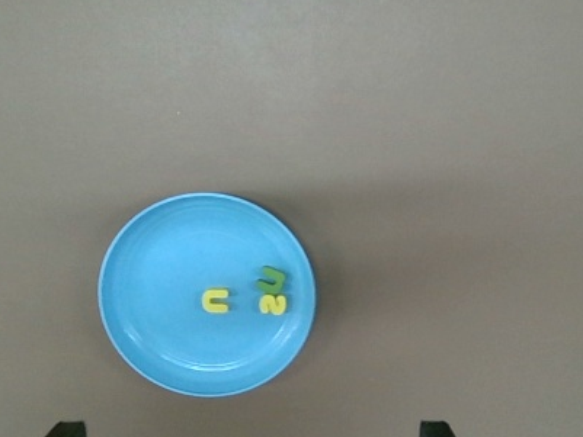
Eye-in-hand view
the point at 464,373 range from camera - 56.8 centimetres
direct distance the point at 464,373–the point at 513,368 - 5.1 centimetres
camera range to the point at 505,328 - 56.0 centimetres
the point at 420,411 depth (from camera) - 57.6 centimetres
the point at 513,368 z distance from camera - 56.9 centimetres
